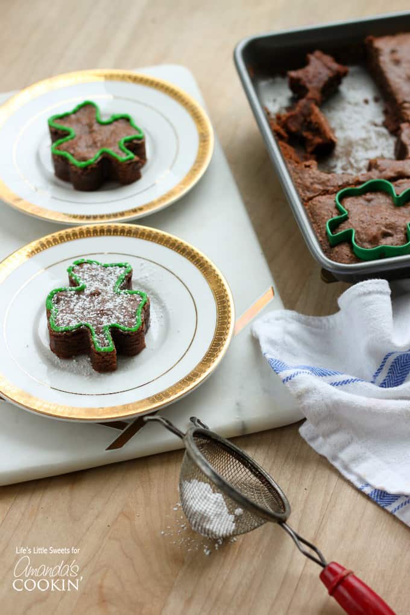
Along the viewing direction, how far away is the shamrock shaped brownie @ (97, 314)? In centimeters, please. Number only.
69.8

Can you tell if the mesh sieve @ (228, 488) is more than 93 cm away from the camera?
no

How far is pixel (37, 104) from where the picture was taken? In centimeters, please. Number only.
86.8

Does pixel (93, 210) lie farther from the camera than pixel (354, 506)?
yes

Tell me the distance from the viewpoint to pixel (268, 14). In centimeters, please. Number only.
102.2

